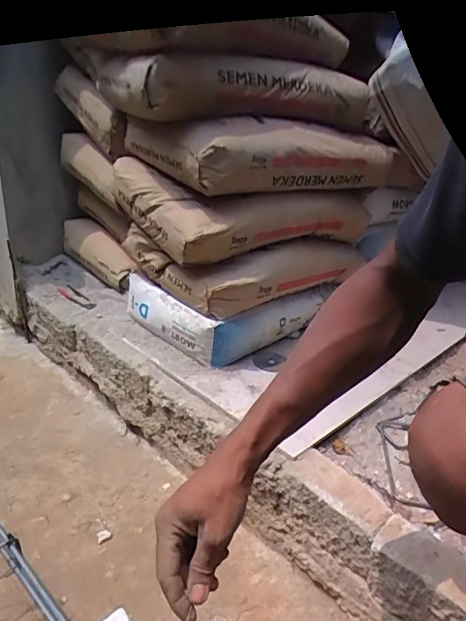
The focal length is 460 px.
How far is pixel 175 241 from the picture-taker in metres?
0.910

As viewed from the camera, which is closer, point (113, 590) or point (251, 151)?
point (113, 590)

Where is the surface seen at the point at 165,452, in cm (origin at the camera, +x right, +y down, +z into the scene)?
(-15.4, 32.6, 105.0)

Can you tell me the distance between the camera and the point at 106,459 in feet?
3.433

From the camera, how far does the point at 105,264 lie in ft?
4.198

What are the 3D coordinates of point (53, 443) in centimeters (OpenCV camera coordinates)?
(-42.8, 31.8, 109.3)

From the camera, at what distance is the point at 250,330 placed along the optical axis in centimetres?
104.1

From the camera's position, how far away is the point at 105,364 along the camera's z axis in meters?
1.158

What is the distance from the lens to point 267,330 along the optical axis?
108.3 cm

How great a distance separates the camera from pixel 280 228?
3.376ft

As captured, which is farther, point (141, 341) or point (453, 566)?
point (141, 341)

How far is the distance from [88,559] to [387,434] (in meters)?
0.609

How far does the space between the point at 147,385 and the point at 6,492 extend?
360 millimetres

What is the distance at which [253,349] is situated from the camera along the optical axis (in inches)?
42.32

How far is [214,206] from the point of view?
945 millimetres

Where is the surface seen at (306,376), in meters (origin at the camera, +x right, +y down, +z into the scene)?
(0.069, 0.062, 0.429)

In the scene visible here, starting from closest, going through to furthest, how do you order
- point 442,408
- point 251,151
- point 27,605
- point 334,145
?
point 442,408 → point 27,605 → point 251,151 → point 334,145

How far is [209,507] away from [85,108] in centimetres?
108.4

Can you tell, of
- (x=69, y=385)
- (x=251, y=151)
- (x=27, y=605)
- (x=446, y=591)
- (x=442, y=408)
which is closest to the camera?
(x=442, y=408)

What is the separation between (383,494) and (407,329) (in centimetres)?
44.7

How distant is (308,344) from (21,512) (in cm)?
77.8

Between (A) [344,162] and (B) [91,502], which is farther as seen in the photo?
(A) [344,162]

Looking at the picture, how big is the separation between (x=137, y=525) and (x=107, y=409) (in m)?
0.402
